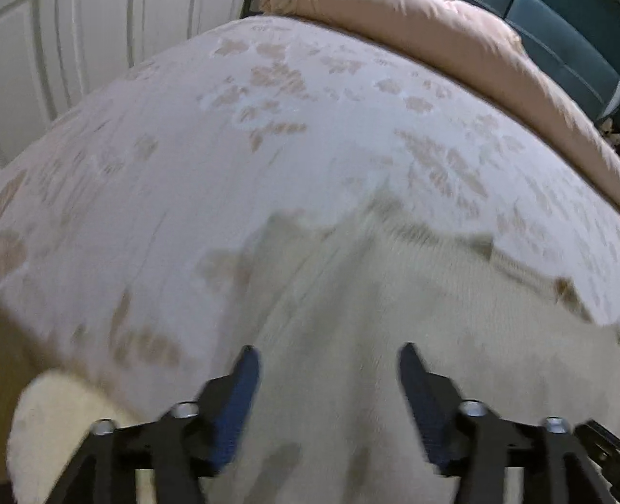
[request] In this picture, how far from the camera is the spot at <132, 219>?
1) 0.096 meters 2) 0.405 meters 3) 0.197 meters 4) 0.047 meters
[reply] 3
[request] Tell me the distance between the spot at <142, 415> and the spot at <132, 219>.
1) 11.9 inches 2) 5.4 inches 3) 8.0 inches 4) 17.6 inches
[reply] 2
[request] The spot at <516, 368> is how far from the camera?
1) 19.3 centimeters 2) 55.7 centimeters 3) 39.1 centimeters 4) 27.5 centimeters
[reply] 1
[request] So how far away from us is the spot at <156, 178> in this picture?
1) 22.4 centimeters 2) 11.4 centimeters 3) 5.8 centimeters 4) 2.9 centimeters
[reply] 1
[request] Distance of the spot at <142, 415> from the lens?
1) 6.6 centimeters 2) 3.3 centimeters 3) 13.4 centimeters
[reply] 3
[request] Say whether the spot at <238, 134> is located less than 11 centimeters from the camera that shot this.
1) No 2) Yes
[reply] 1
